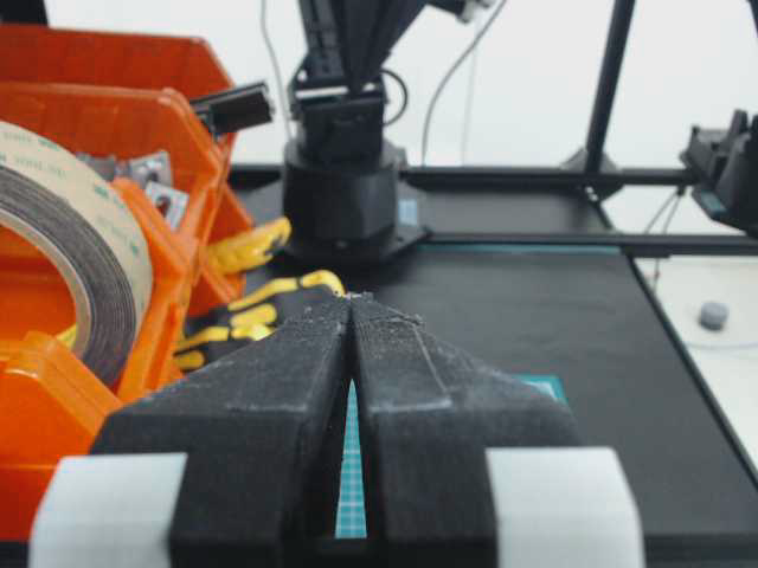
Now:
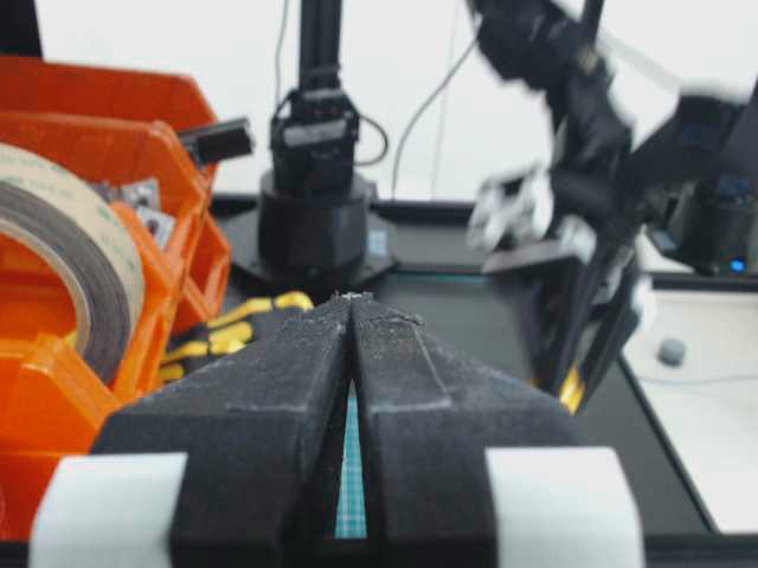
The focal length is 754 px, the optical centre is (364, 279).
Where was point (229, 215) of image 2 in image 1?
[251, 188]
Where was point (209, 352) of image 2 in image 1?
[230, 337]
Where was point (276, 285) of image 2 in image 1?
[305, 260]
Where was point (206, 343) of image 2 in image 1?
[227, 328]
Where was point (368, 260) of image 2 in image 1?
[399, 232]
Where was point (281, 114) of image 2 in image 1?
[300, 76]
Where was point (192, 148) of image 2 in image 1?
[206, 117]
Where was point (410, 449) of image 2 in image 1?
on the gripper
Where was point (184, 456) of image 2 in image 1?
on the gripper
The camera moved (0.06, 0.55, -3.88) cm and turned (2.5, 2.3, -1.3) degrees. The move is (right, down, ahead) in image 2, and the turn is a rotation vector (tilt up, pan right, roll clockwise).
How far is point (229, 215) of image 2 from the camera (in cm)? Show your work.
Same point in image 1: (251, 188)
Lens distortion: small
Without the rotation = (251, 188) rotated by (-2.5, -2.3, 1.3) degrees = (222, 218)
Shift in x = 222 - 229 = -7 px, too small to triangulate
Estimated depth: about 82.7 cm
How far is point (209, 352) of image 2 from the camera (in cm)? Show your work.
Same point in image 1: (230, 337)
Lens distortion: small
Without the rotation = (230, 337) rotated by (-2.5, -2.3, 1.3) degrees = (196, 367)
Shift in y = 367 - 352 = 15 px
Pixels from centre = 367 - 279 = 88 px
Depth = (focal length * move down - pixels from centre * move ahead) / shift = (754 * 0.55 - 88 * (-3.88)) / 15 = (414.7 - (-341.44)) / 15 = 756.14 / 15 = 50.4 cm
